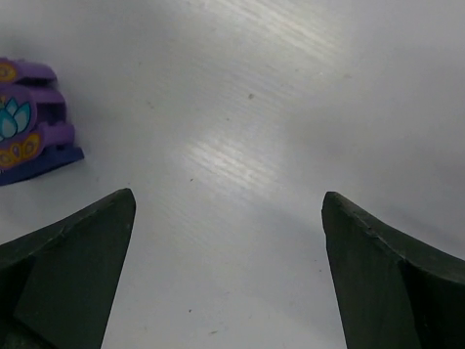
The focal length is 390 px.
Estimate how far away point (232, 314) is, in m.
0.282
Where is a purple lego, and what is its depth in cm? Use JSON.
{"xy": [29, 135], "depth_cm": 28.0}
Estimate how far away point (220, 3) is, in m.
0.256
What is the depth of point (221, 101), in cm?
26.4
